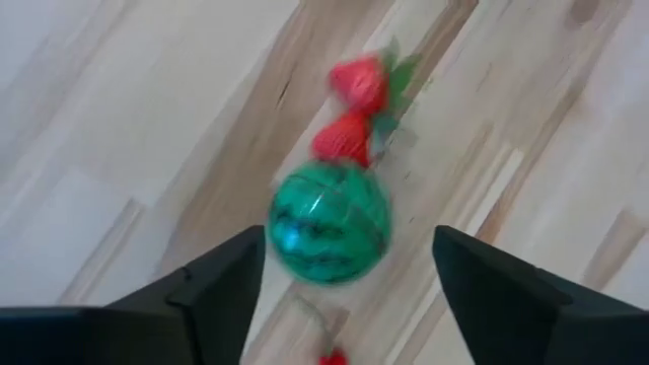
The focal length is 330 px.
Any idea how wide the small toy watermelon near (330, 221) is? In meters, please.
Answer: 0.056
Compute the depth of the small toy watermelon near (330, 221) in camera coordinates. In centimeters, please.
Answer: 13.8
